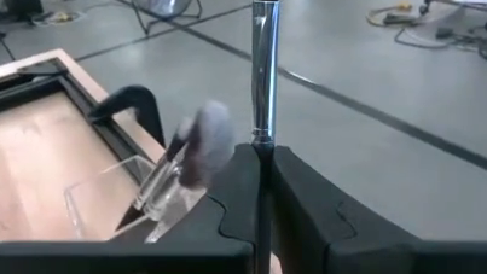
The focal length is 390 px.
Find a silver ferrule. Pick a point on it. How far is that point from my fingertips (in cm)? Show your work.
Where the fingertips would meet: at (264, 158), depth ~ 10.9 cm
Silver ferrule: at (264, 7), depth ~ 10.3 cm
Forward = object depth - fingertip depth = 10.3 - 10.9 = -0.6 cm
Right of the fingertips ~ -0.1 cm
Down from the fingertips ~ -4.1 cm
Total distance = sqrt(forward**2 + right**2 + down**2) = sqrt((-0.6)**2 + (-0.1)**2 + (-4.1)**2) = 4.1 cm
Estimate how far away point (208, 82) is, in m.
2.344
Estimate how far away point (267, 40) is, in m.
0.106
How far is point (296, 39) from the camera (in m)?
2.809
